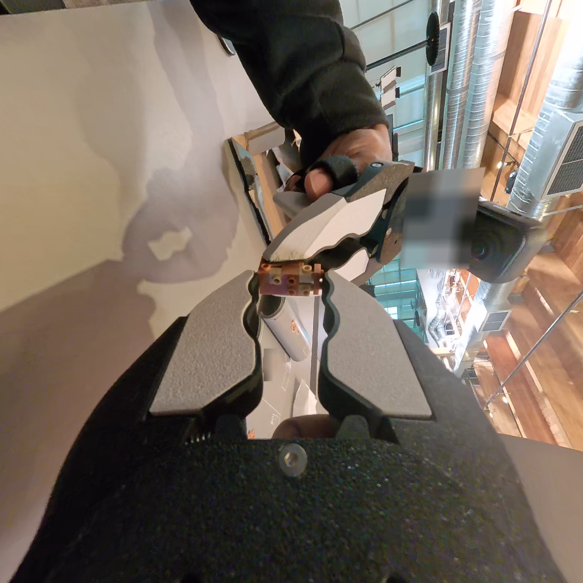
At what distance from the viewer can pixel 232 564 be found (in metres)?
0.038

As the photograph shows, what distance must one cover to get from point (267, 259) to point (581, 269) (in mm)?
4634

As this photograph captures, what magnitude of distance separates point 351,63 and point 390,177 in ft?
0.472

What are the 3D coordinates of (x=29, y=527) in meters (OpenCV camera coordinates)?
(-0.119, 0.107, 0.111)

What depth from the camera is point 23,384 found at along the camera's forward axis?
116 millimetres

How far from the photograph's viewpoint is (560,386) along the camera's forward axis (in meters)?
3.436

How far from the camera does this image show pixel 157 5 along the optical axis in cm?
24.1

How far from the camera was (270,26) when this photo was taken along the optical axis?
197 mm

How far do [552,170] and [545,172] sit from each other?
0.266 feet

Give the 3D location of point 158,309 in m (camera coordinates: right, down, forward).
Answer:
(-0.105, 0.014, 0.193)

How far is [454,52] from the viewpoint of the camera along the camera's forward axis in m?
3.795

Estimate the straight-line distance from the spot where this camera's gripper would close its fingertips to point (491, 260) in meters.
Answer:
0.136

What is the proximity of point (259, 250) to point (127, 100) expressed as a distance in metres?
0.226

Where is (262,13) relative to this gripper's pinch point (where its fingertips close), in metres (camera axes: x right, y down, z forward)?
(-0.023, -0.212, 0.051)

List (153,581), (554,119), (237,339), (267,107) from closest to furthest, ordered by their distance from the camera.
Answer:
(153,581) → (237,339) → (267,107) → (554,119)

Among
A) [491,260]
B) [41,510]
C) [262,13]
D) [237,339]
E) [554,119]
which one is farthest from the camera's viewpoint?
[554,119]

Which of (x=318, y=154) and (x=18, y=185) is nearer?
(x=18, y=185)

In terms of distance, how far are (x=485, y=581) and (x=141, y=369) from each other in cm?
8.4

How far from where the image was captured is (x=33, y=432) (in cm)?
11.7

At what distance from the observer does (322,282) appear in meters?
0.134

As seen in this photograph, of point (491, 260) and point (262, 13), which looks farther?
point (262, 13)

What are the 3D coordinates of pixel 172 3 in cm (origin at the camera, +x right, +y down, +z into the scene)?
(-13.0, -31.3, 26.6)

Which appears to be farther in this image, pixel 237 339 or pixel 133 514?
pixel 237 339

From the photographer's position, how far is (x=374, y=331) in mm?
88

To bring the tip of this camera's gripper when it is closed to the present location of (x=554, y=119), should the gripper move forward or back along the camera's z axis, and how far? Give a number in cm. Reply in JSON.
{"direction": "forward", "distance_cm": 187.5}

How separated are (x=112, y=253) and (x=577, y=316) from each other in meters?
4.489

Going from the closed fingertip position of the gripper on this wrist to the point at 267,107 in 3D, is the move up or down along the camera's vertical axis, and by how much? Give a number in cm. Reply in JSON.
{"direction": "up", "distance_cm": 17.6}
